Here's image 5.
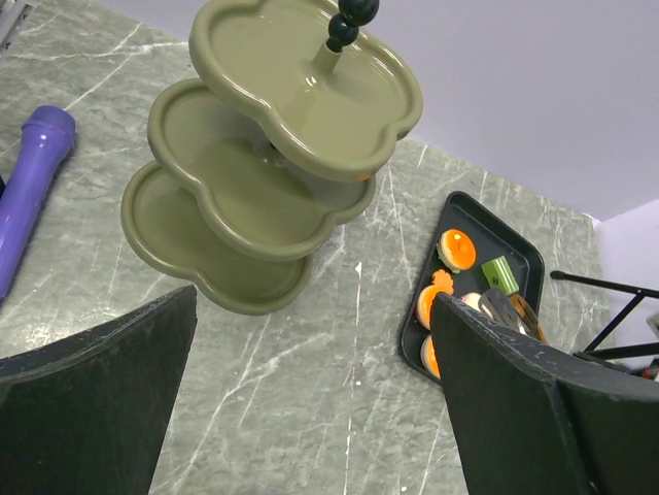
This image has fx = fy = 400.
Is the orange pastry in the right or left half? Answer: right
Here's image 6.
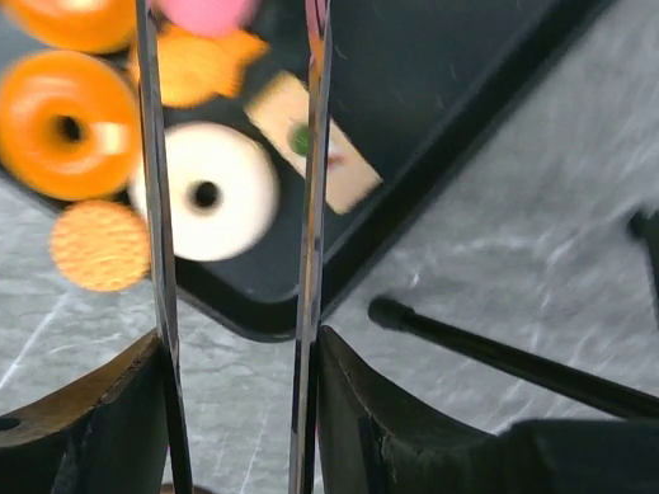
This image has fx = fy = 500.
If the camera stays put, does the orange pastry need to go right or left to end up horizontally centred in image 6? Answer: right
